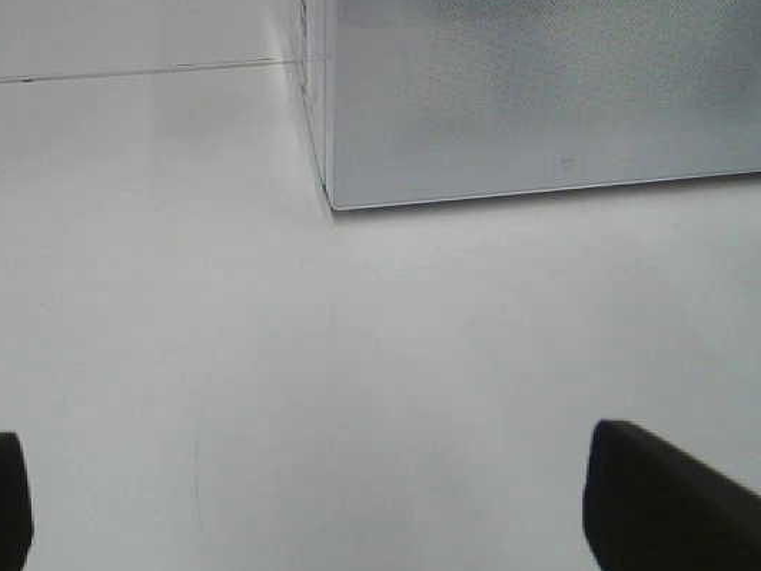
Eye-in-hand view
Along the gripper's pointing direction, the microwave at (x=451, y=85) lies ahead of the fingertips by 15.2 in.
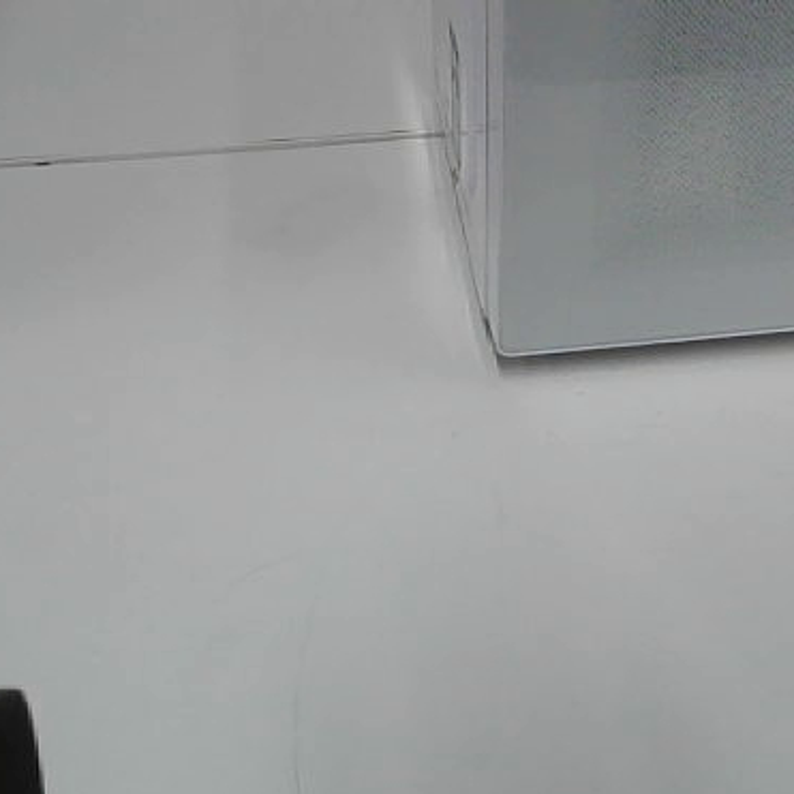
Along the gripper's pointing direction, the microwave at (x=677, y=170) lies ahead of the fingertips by 14.8 in.
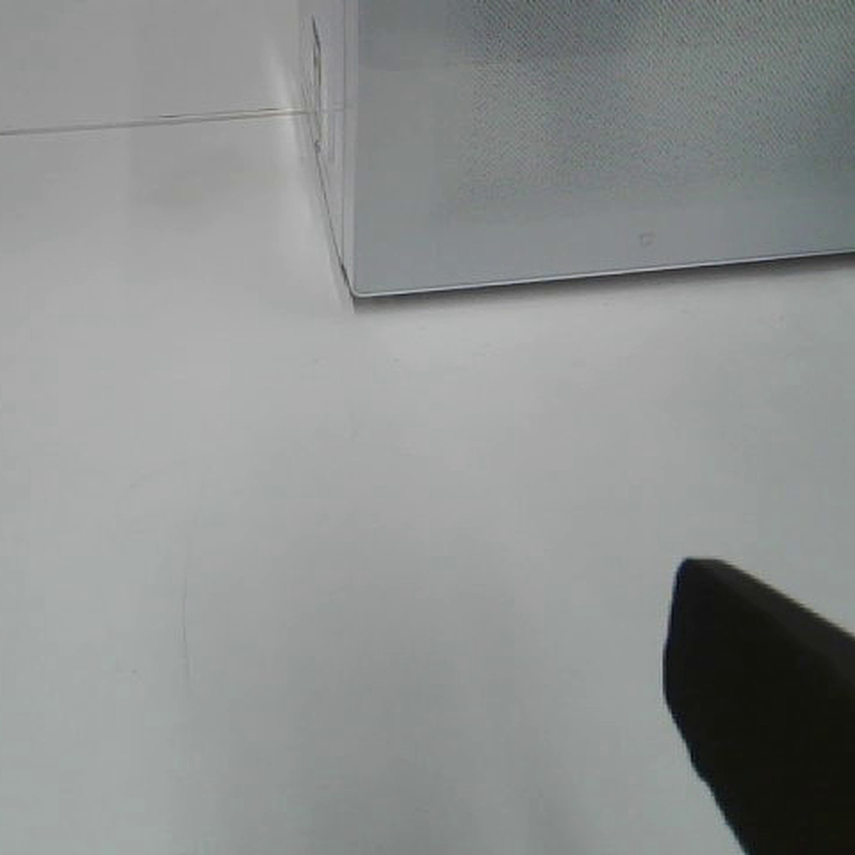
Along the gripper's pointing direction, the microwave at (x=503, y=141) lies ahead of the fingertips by 15.1 in.
